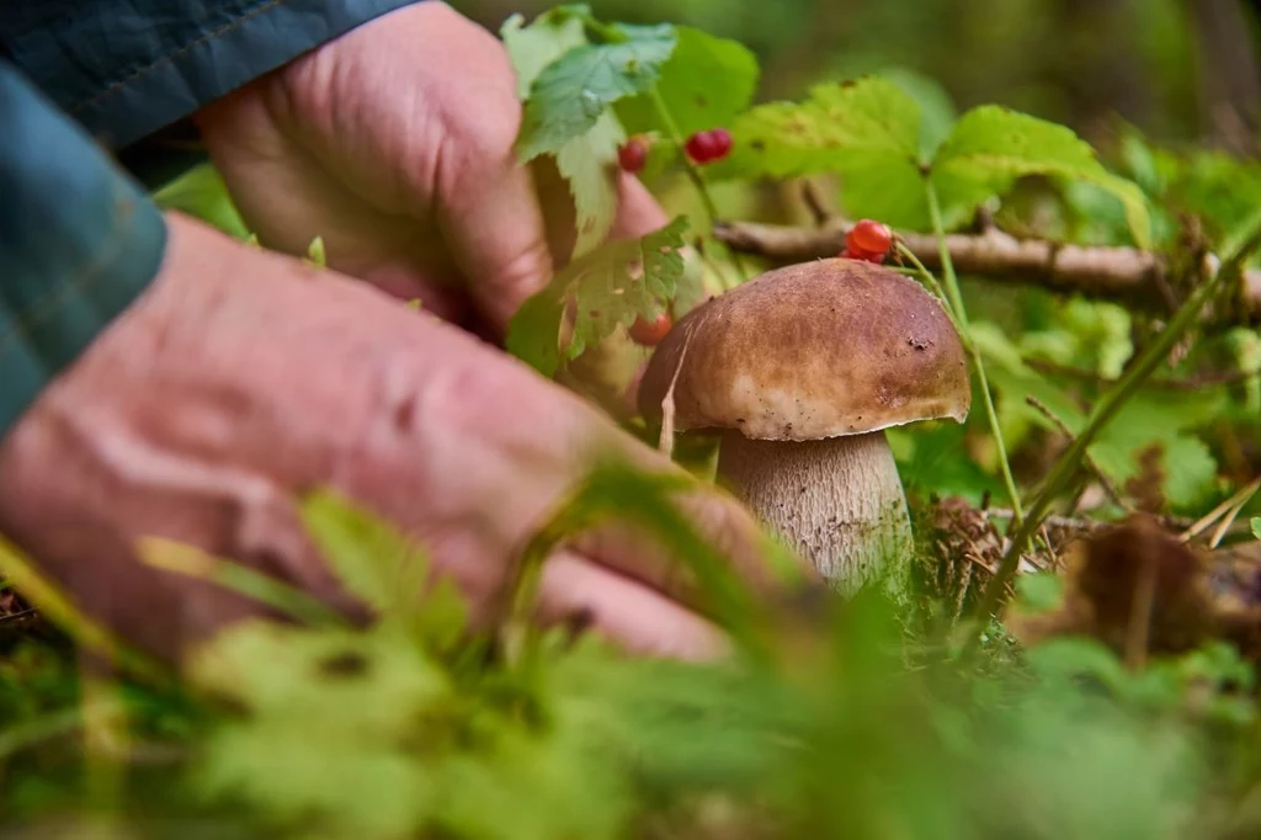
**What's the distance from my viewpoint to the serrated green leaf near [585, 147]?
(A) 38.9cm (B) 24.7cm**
A

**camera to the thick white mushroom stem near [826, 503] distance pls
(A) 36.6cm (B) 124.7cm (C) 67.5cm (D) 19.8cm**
A

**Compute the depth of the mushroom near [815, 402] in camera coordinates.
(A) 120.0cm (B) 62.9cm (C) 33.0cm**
C

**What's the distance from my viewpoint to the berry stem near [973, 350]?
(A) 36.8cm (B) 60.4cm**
A

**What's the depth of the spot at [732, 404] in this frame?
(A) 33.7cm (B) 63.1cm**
A

